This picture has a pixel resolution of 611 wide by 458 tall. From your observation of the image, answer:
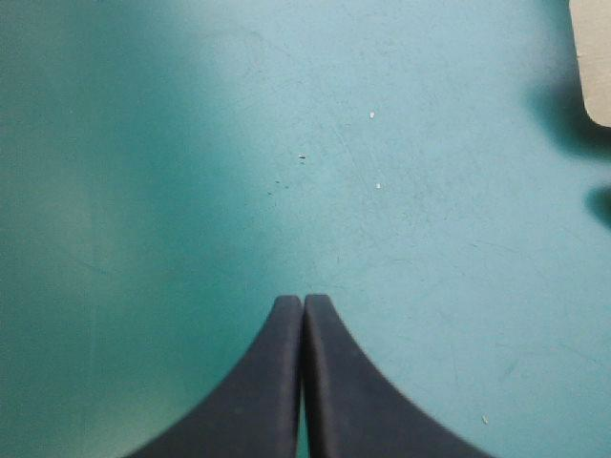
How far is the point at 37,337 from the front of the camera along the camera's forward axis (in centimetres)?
39.0

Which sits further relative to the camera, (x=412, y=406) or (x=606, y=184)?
(x=606, y=184)

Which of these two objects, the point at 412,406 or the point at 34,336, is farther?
the point at 34,336

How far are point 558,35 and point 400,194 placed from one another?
22.4 centimetres

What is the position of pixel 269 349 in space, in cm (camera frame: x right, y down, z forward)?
(-0.6, 2.7, 8.8)

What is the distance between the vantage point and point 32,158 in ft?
1.49

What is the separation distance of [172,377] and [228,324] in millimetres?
57

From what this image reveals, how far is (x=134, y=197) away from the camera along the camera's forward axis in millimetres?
431

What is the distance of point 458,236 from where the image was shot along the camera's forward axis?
39.2 cm

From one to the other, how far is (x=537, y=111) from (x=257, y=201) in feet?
0.87

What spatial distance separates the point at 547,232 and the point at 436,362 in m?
0.14

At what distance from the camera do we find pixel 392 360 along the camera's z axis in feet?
1.18

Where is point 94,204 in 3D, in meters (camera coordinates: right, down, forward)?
(-0.188, -0.001, 0.431)

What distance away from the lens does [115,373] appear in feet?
1.23

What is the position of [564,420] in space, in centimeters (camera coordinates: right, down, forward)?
(18.5, 15.2, 33.6)

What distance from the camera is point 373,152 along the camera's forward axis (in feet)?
1.41

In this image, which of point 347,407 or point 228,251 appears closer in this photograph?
point 347,407

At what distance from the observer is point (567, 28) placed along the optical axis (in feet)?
1.50

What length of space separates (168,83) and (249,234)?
0.602 ft

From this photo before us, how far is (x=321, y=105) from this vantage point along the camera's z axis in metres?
0.45

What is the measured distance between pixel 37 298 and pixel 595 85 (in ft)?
1.64
